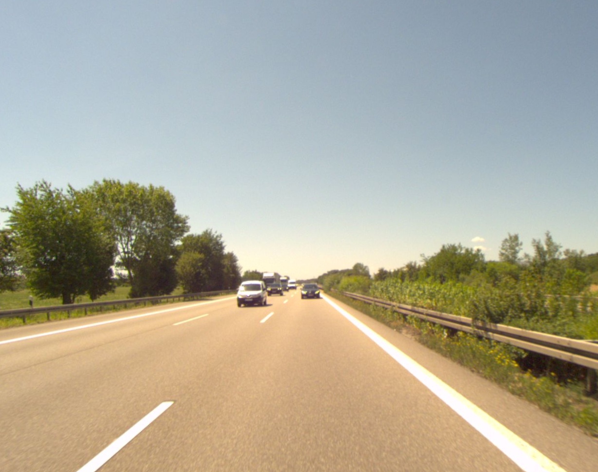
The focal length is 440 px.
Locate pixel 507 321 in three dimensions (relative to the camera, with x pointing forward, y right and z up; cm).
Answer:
(788, 379, -157)

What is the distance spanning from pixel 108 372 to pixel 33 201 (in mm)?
29464

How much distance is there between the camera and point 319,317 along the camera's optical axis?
1984cm

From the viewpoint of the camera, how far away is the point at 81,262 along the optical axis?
112ft

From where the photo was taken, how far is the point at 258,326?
16.9 meters

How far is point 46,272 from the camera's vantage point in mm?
31862

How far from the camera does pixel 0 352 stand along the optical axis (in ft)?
39.0

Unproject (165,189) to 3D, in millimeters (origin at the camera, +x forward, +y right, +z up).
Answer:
(53766, -15811, 5240)

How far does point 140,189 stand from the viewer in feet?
166

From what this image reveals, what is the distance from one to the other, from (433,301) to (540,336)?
5401mm

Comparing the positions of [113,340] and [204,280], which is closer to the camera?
[113,340]

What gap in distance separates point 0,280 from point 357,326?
24.1 meters

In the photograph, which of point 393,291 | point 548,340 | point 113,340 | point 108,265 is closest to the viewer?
point 548,340

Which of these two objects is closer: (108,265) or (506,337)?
(506,337)

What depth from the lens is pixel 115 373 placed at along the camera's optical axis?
8450 millimetres

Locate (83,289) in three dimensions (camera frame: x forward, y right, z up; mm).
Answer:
(34426, -16698, -4247)

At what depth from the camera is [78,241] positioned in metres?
34.7

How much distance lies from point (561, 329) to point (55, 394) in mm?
8308

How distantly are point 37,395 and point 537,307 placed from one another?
831 centimetres

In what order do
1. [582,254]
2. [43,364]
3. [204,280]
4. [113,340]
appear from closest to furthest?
1. [43,364]
2. [113,340]
3. [582,254]
4. [204,280]

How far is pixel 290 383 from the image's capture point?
704 cm

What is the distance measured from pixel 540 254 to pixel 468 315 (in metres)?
49.5

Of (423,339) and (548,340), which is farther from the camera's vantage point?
(423,339)
